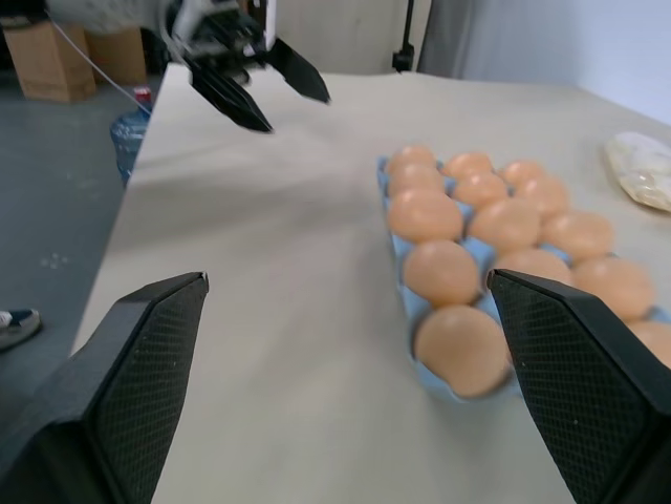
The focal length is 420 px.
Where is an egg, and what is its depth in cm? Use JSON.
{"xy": [459, 343], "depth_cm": 19.2}
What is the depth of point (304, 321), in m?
0.241
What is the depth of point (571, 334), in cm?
7.1
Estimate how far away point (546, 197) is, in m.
0.317
